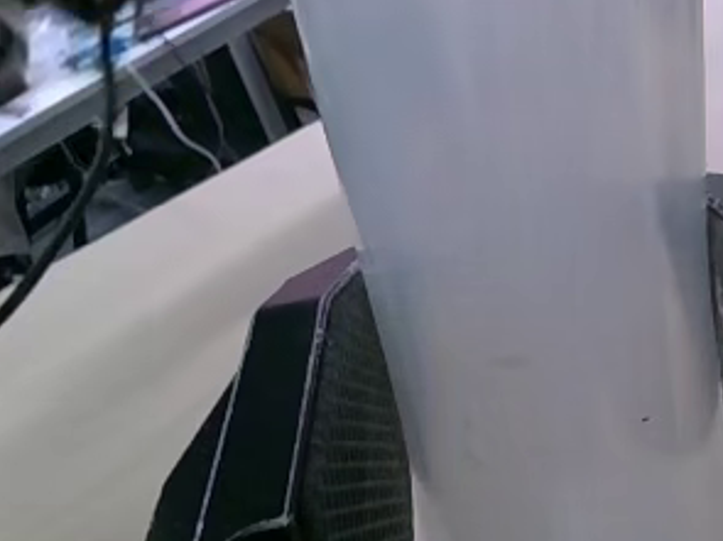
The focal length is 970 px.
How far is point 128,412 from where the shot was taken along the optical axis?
1.472ft

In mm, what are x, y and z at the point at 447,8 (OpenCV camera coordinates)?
(7, -21, 74)

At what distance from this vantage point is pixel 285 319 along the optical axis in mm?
80

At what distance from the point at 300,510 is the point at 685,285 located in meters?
0.041

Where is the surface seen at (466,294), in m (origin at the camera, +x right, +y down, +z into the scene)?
(0.009, 0.002, 0.084)

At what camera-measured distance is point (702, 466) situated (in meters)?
0.094

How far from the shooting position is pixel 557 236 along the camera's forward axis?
81mm

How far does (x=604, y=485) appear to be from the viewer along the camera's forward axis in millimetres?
92

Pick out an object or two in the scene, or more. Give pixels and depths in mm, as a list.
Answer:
- syringe [515,157]: 78 mm

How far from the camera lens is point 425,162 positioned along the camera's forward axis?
79 millimetres

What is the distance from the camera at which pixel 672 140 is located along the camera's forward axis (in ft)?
0.259

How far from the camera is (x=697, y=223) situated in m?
0.083

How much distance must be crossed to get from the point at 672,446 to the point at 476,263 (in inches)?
1.10

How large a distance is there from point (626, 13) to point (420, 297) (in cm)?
3.0
